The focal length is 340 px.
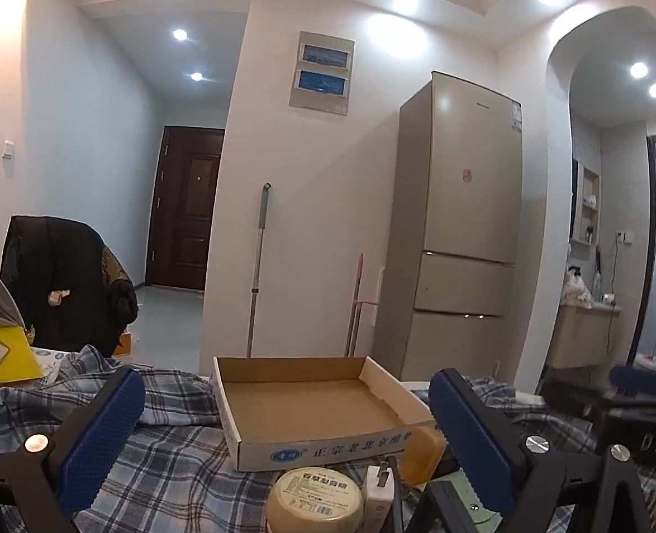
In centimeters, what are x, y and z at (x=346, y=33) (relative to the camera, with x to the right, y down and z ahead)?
(15.4, -139.8, 172.2)

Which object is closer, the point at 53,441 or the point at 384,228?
the point at 53,441

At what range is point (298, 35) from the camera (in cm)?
167.6

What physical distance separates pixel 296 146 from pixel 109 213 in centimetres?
221.0

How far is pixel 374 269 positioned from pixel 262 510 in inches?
66.25

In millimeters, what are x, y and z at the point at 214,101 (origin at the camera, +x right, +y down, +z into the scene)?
(-1367, -2076, 3764)

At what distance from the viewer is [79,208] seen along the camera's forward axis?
7.214 ft

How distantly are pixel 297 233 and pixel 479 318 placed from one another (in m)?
1.006

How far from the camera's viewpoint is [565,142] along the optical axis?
1.569m

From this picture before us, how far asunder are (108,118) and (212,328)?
2.210 metres

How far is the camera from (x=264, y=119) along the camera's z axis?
169.9 cm

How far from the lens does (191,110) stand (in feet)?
13.060

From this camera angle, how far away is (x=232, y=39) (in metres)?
2.259

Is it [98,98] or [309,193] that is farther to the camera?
[98,98]

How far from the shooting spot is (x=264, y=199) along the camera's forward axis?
1723 mm

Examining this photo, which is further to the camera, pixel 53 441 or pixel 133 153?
pixel 133 153

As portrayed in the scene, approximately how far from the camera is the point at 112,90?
7.602ft

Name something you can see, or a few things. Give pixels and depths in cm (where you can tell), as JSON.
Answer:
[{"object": "white plug adapter", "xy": [379, 497], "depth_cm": 21.6}, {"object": "blue plaid cloth", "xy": [176, 503], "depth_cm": 21.5}, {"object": "tall beige fridge", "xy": [461, 229], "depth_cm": 141.6}, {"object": "amber bar", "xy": [422, 455], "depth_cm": 29.4}, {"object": "round cream tin", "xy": [314, 511], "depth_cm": 19.3}, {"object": "black block", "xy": [447, 528]}]
